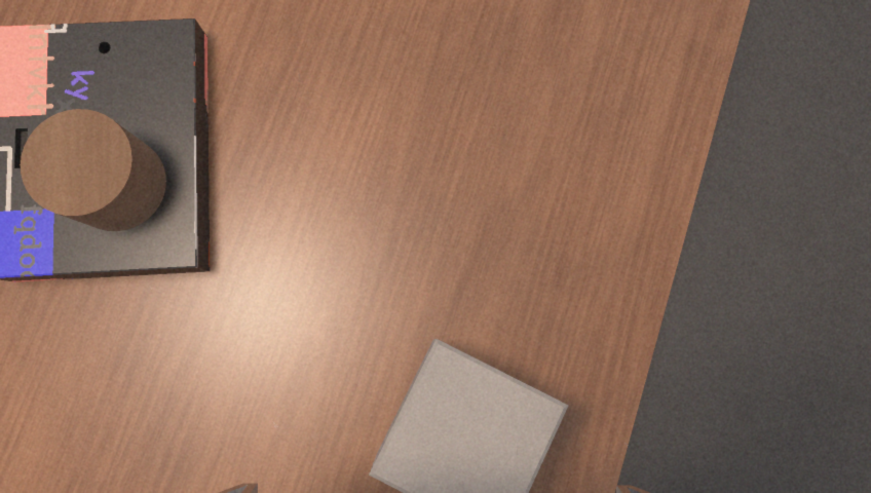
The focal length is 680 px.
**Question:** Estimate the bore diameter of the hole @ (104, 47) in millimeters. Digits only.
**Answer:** 5

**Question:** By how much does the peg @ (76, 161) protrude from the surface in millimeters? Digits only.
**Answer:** 31

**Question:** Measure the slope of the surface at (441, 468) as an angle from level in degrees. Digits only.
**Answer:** 0

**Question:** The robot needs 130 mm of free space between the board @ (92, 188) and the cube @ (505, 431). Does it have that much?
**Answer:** no

